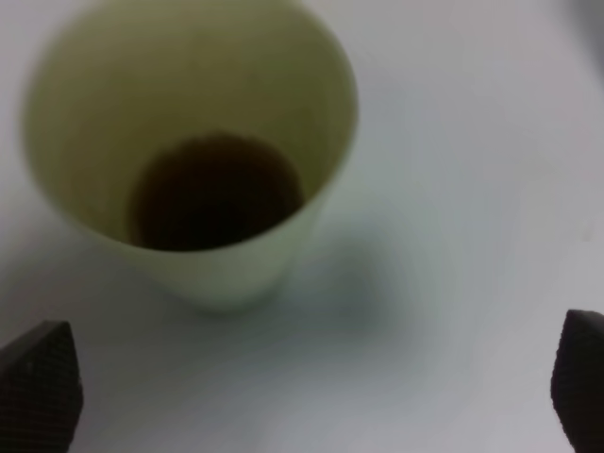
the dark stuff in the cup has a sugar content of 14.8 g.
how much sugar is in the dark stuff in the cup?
14.8 g
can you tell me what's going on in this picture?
it's a blurry close-up of a pale cream cup with dark brown stuff inside, sitting on a light whitish surface. two dark gripper fingertips poke in at the lower left and right edges, and nothing is held between them.
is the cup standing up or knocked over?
it's standing upright.
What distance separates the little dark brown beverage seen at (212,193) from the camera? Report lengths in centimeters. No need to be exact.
22 cm
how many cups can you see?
there's one cup.
